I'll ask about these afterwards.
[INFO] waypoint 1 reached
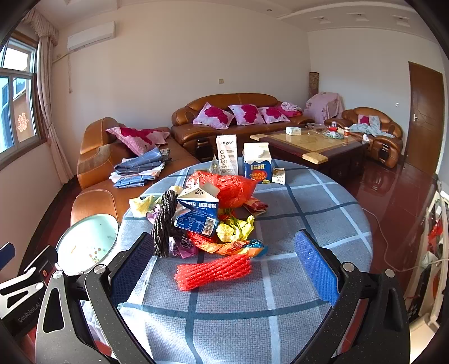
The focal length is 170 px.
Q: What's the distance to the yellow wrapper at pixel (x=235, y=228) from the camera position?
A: roughly 28.2 cm
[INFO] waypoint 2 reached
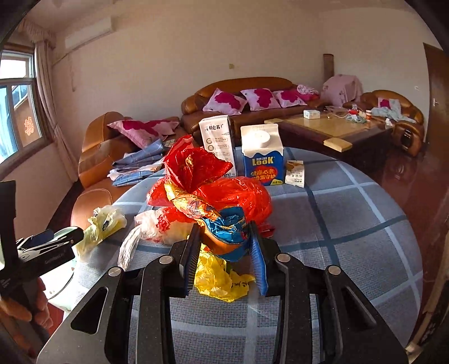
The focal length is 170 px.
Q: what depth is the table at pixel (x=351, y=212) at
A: roughly 21.4 cm
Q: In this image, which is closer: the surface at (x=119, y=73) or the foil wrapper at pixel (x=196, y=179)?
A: the foil wrapper at pixel (x=196, y=179)
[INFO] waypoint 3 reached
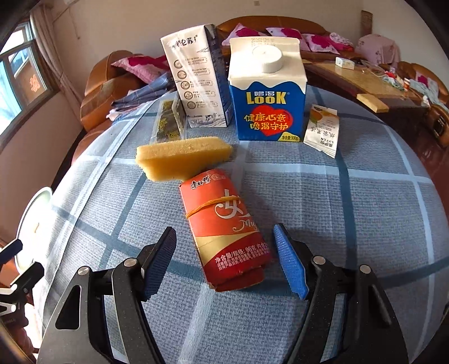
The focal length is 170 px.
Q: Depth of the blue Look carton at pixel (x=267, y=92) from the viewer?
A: roughly 14.1 cm
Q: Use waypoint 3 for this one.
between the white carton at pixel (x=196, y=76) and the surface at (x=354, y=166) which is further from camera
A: the white carton at pixel (x=196, y=76)
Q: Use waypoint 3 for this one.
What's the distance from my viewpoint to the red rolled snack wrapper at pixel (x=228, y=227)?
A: roughly 10.8 cm
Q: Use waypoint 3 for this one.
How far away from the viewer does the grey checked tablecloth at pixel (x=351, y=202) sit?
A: roughly 11.9 cm
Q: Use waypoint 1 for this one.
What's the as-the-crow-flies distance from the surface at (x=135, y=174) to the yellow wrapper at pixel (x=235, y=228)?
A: roughly 92.6 cm
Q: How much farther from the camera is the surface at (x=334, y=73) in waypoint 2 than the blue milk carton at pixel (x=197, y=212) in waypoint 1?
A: 255.9 cm
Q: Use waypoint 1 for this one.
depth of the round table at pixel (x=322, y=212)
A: roughly 33.9 cm
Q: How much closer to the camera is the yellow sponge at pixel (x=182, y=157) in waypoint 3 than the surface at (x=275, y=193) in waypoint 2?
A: 14.5 cm
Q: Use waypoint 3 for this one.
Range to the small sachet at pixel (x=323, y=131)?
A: roughly 15.5 cm
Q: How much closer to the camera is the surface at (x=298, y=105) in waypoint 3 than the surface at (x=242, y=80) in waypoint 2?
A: 217.0 cm
